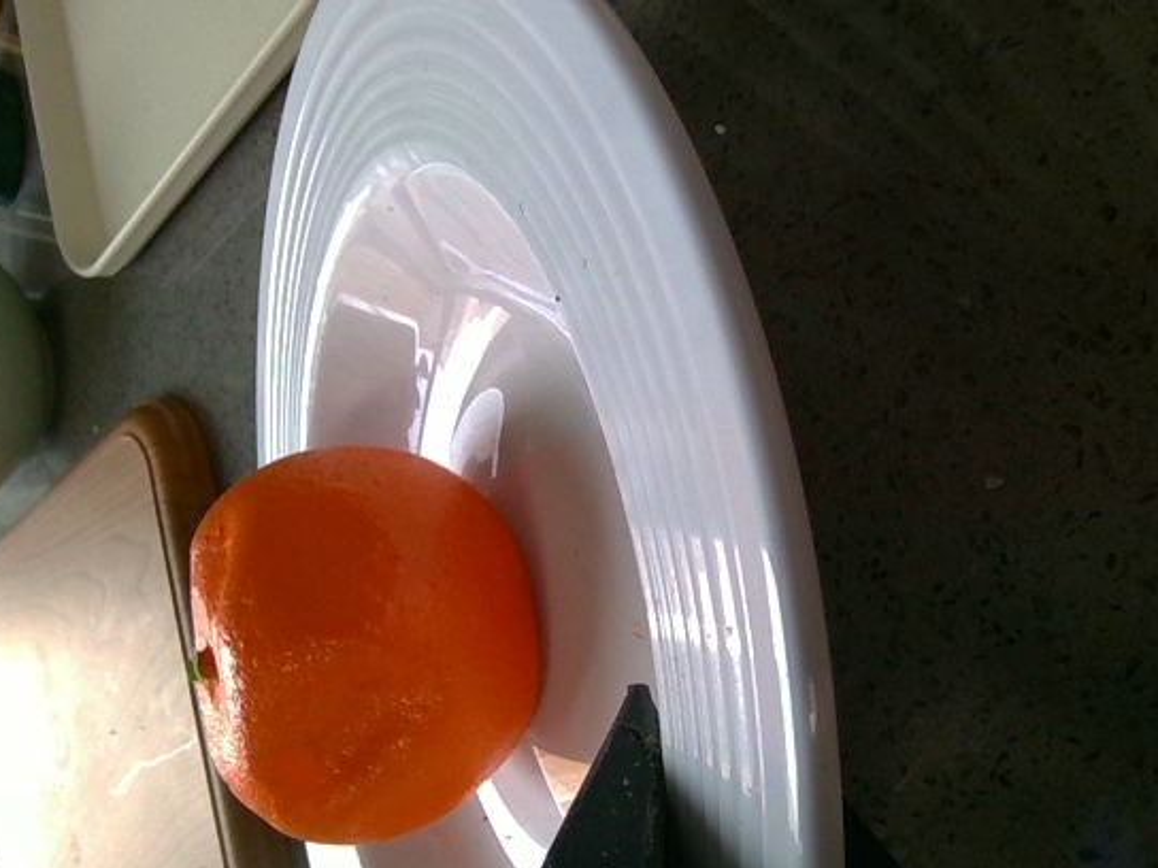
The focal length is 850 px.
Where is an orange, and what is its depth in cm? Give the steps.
Pixel: (365, 622)
Opposite edges: (365, 447), (365, 841)
Apparent size = 841 - 447 = 394 px
Actual size ≈ 6.8 cm
Distance from the camera = focal length * actual size / apparent size = 850 * 6.8 / 394 = 14.7 cm
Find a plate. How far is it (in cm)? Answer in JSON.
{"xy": [507, 296], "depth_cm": 15.4}
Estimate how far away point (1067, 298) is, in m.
0.12
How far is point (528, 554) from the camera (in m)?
0.16
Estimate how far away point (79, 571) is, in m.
0.36
